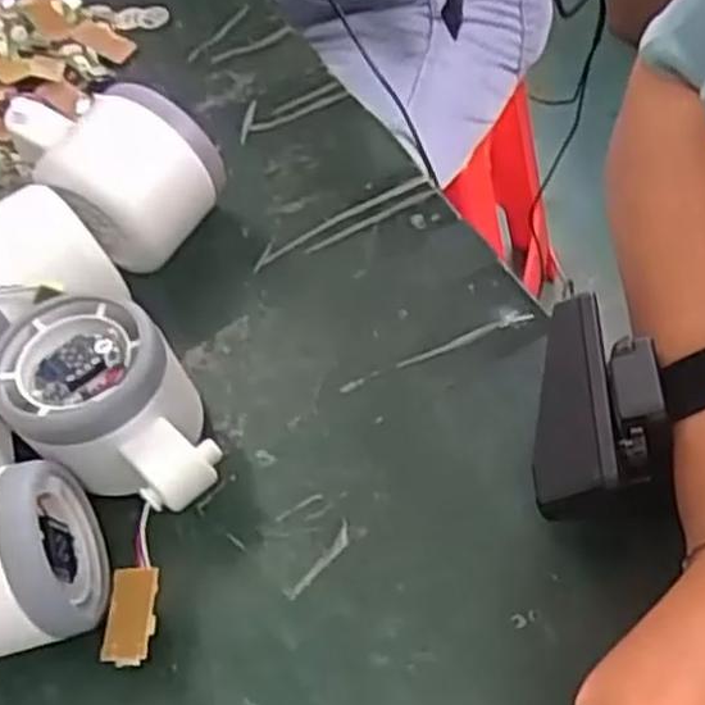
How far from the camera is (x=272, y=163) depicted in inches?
17.55

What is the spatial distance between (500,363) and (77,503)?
0.165 meters

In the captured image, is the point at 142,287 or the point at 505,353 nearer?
the point at 505,353

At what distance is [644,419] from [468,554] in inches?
3.41

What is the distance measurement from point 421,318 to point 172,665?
0.166 meters

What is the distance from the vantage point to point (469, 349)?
362 mm

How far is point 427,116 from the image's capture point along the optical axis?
0.732 meters

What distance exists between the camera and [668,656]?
210mm

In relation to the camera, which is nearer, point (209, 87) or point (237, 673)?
point (237, 673)

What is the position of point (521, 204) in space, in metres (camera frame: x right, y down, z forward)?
(0.247, -0.208, 1.301)

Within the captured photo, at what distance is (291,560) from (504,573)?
7.7 centimetres

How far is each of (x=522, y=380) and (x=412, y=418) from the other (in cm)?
4.6

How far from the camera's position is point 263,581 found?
12.51 inches

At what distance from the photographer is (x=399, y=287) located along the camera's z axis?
388mm

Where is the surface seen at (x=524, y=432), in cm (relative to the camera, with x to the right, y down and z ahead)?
(6.6, 3.1, 33.2)

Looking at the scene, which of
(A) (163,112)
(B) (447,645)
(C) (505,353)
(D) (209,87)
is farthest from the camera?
(D) (209,87)

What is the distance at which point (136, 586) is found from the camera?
0.304 meters

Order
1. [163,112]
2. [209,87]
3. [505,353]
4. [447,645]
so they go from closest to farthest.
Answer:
[447,645] → [505,353] → [163,112] → [209,87]

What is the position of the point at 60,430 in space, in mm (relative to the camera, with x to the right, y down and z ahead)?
(-95, 28, 313)

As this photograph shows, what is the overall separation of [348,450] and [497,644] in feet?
0.316

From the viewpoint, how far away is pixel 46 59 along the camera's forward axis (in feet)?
1.636

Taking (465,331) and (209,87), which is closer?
(465,331)

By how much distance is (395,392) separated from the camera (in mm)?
355
